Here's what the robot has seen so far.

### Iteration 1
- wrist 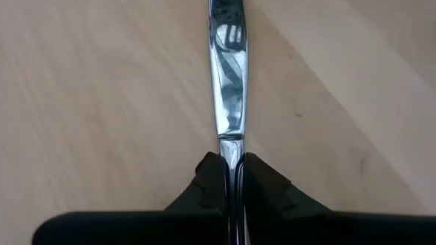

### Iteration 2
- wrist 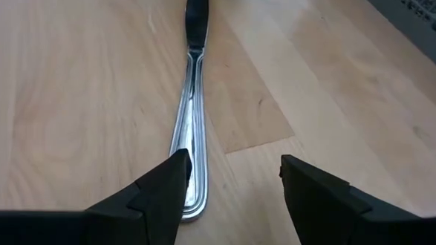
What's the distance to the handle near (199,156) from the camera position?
Roughly 12.8 cm
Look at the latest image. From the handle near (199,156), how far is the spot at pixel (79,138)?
Roughly 6.5 cm
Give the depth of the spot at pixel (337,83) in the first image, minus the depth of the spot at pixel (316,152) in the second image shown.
-3.0 cm
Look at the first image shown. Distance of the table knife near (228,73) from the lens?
Roughly 10.6 cm
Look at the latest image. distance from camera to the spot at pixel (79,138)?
Roughly 12.7 cm
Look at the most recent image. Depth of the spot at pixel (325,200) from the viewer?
Roughly 7.2 cm
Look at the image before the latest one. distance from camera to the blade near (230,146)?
Roughly 9.8 cm
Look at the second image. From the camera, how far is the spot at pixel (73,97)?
Roughly 13.9 cm
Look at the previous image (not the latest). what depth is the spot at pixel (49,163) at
Roughly 9.5 cm
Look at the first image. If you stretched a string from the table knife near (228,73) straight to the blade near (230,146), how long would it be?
Roughly 3.2 cm
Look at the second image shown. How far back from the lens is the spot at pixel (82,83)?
Roughly 14.5 cm
